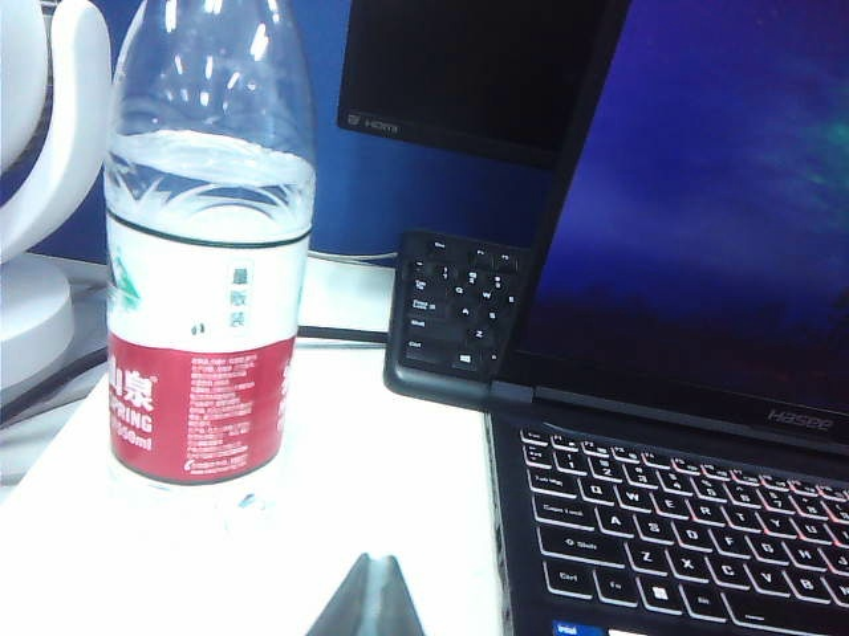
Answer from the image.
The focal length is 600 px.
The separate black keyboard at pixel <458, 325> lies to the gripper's right.
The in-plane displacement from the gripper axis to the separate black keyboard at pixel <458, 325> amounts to 0.021 m to the right and 0.114 m down.
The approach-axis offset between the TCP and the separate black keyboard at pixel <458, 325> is 0.276 m.
